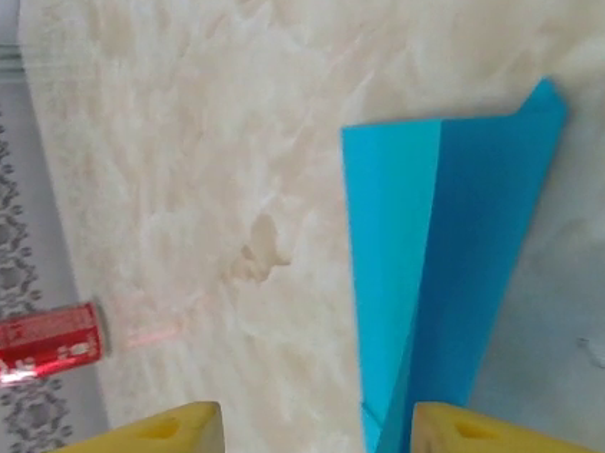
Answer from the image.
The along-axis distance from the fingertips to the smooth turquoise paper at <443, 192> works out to 5.0 cm.
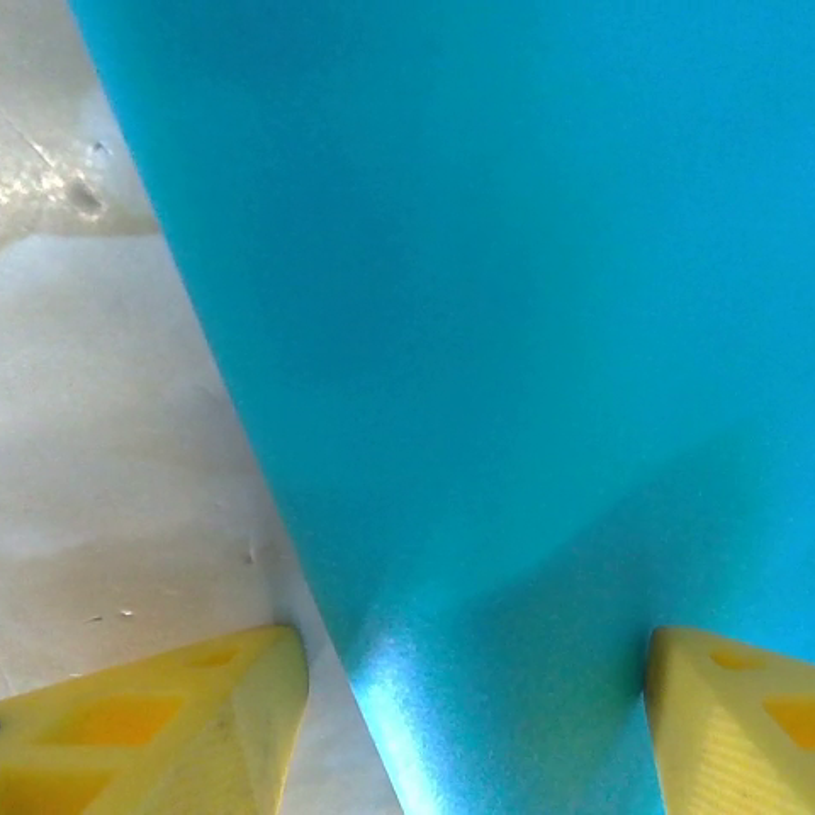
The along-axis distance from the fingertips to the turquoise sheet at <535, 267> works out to 0.5 cm.
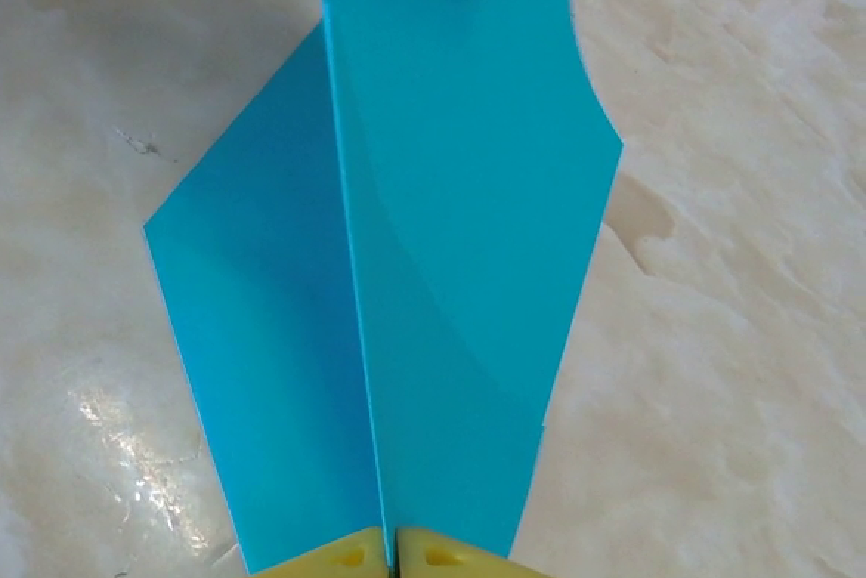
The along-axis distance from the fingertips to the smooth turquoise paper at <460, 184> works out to 8.6 cm.
